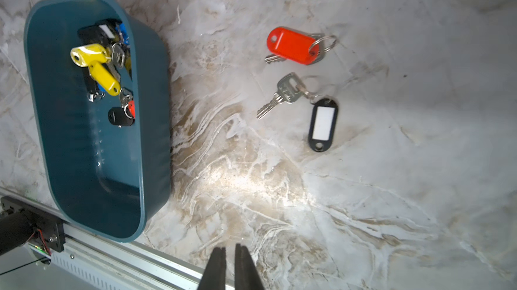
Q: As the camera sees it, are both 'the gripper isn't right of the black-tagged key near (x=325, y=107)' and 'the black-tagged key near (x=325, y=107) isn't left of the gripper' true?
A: yes
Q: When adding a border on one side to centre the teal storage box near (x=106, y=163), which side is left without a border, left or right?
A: right
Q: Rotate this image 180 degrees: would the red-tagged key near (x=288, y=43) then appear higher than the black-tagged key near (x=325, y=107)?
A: no
